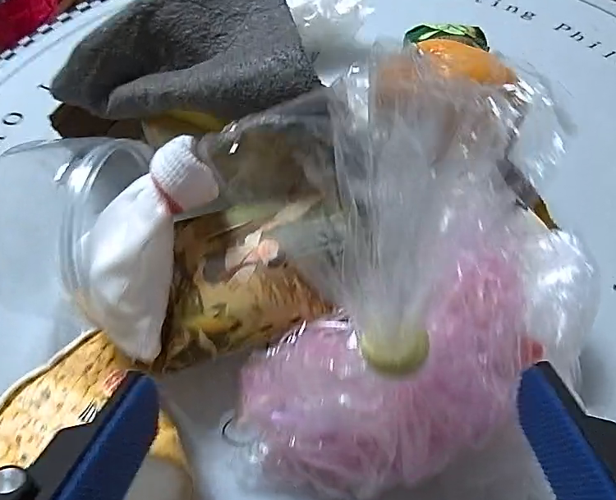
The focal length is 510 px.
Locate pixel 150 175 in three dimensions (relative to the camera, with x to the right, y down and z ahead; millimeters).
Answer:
(-54, -25, 165)

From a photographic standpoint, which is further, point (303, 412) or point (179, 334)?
point (179, 334)

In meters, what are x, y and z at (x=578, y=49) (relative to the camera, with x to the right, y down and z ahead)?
(0.206, -0.154, 0.325)

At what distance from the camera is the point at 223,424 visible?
192mm

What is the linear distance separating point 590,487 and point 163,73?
0.737 ft

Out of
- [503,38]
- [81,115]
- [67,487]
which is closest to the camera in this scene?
[67,487]

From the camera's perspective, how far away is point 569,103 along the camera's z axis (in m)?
0.287

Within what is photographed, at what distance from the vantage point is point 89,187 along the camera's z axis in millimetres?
170

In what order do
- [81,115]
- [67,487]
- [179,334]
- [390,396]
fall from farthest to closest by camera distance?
[81,115]
[179,334]
[390,396]
[67,487]

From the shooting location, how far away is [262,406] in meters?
0.153

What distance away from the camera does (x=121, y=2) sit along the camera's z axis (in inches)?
17.35

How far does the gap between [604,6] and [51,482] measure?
1.651 ft

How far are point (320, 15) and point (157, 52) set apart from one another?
132mm

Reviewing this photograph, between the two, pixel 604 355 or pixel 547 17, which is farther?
pixel 547 17

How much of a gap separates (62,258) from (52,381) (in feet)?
0.163

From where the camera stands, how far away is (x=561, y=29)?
13.47 inches

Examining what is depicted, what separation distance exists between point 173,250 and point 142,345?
0.110 feet

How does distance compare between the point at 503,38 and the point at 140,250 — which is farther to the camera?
the point at 503,38

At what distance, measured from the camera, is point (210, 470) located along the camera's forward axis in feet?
0.593

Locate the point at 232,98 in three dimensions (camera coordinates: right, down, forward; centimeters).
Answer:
(-3.0, -5.9, 19.1)

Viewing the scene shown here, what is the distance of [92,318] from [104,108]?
11.9 cm

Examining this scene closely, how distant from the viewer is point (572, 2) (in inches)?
14.55

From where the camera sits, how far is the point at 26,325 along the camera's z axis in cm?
22.7
